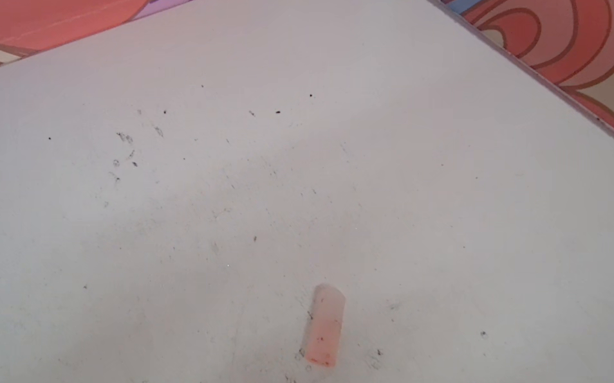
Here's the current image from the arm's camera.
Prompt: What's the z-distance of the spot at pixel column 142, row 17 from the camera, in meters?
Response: ~0.432 meters

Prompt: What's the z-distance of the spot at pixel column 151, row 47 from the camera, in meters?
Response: ~0.401 meters

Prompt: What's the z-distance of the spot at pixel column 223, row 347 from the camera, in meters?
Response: ~0.227 meters

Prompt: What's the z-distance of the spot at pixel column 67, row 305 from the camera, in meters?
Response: ~0.242 meters

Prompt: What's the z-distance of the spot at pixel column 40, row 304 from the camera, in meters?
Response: ~0.242 meters

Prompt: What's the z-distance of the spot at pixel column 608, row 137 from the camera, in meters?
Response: ~0.319 meters

